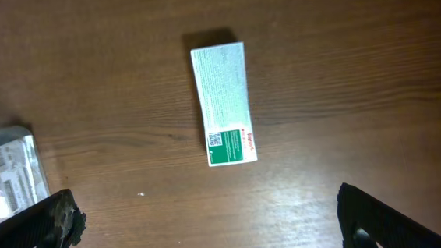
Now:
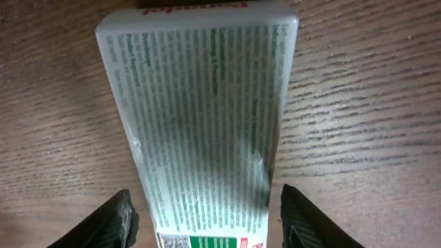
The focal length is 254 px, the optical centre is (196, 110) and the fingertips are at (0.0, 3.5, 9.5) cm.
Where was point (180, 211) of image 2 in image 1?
[216, 117]
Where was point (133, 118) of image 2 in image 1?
[200, 76]
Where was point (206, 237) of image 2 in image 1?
[227, 131]
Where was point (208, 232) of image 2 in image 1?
[227, 127]
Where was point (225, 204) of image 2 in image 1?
[233, 110]
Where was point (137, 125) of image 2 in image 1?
[201, 78]
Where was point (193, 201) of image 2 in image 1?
[220, 109]
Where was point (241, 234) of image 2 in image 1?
[241, 126]
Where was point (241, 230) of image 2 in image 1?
[241, 123]
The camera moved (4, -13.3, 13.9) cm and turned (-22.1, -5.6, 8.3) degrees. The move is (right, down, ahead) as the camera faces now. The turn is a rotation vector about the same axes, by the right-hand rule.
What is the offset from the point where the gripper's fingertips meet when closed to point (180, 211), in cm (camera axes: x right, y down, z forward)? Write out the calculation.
Match in image 1: (216, 117)
Lens distortion: small
Without the rotation = (216, 117) rotated by (22.1, 5.6, -8.3) degrees = (237, 9)
Disparity in y = 9 − 211 = -202 px
Pixels from centre = 9 − 110 = -101 px
Depth = (focal length × move down − pixels from centre × move ahead) ÷ disparity = (254 × (-13.3) − (-101) × 13.9) ÷ (-202) = (-3378.2 − (-1403.9)) ÷ (-202) = -1974.3 ÷ (-202) = 9.8 cm
Right of the camera = (x − centre x) × depth ÷ focal length = (180 − 196) × 9.8 ÷ 254 = -0.6 cm
Down from the camera = (y − centre y) × depth ÷ focal length = (211 − 110) × 9.8 ÷ 254 = 3.9 cm
From the fingertips = (right, down, depth) − fingertips = (-0.6, 3.9, 9.8) − (0.0, 3.5, 9.5) = (-0.6, 0.4, 0.3) cm
Between the fingers? yes
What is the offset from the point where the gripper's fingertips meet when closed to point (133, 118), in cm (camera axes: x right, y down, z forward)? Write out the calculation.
Match in image 1: (200, 76)
Lens distortion: small
Without the rotation = (200, 76) rotated by (22.1, 5.6, -8.3) degrees = (214, -38)
Disparity in y = -38 − 118 = -156 px
Pixels from centre = -38 − 110 = -148 px
Depth = (focal length × move down − pixels from centre × move ahead) ÷ disparity = (254 × (-13.3) − (-148) × 13.9) ÷ (-156) = (-3378.2 − (-2057.2)) ÷ (-156) = -1321 ÷ (-156) = 8.5 cm
Right of the camera = (x − centre x) × depth ÷ focal length = (133 − 196) × 8.5 ÷ 254 = -2.1 cm
Down from the camera = (y − centre y) × depth ÷ focal length = (118 − 110) × 8.5 ÷ 254 = 0.3 cm
From the fingertips = (right, down, depth) − fingertips = (-2.1, 0.3, 8.5) − (0.0, 3.5, 9.5) = (-2.1, -3.2, -1.0) cm
Between the fingers? no
